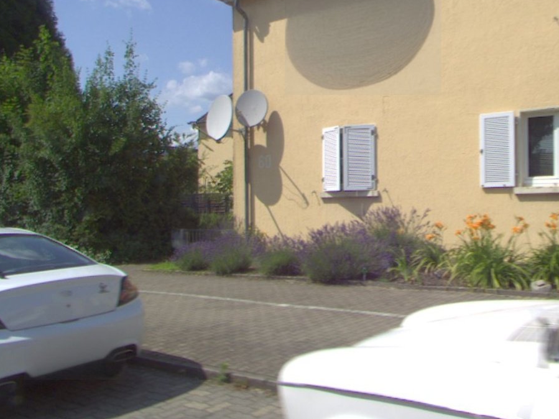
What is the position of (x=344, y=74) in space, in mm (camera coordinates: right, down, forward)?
(1412, -2805, 13099)

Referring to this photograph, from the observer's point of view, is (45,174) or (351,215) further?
(45,174)

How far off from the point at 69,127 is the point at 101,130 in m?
1.07

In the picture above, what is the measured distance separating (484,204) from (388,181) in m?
2.12

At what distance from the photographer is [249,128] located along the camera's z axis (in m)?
14.8

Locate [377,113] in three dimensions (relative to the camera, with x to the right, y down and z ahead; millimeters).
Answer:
(2057, -1931, 12563)

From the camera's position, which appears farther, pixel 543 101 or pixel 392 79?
pixel 392 79

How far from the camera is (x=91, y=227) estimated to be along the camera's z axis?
1523 cm

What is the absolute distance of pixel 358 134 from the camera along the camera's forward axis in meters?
12.7

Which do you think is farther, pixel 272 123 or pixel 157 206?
pixel 157 206

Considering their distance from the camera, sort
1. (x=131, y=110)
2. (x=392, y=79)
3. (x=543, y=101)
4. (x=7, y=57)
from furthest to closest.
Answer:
(x=7, y=57) > (x=131, y=110) > (x=392, y=79) > (x=543, y=101)

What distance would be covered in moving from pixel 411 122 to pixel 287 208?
144 inches

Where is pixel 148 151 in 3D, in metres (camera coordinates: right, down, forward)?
(-3.26, -1.41, 16.16)

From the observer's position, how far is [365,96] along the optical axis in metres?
12.7

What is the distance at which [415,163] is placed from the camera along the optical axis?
39.3ft

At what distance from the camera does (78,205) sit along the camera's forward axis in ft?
50.5

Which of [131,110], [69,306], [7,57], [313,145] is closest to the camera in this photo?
[69,306]

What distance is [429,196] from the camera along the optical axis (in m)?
11.8

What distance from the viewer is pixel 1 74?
19.1m

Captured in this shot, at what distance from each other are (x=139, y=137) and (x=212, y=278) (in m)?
5.27

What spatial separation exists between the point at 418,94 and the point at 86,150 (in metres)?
8.32

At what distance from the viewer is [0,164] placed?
18.1m

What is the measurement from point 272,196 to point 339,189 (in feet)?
7.05
